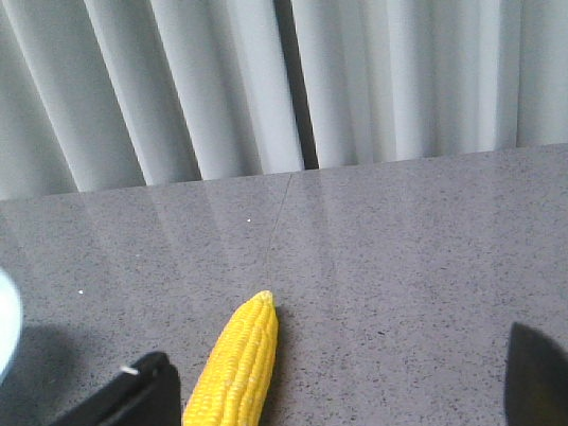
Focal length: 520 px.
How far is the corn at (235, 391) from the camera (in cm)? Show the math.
True span ~ 4.4 cm
Endpoints: (198, 381), (262, 399)
Apparent span = sqrt((262 - 198)**2 + (399 - 381)**2) = 66 px
Depth = focal length * true span / apparent span = 520 * 4.4 / 66 = 34.7 cm
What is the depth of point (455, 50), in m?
0.679
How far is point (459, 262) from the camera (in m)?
0.509
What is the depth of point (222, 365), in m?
0.357
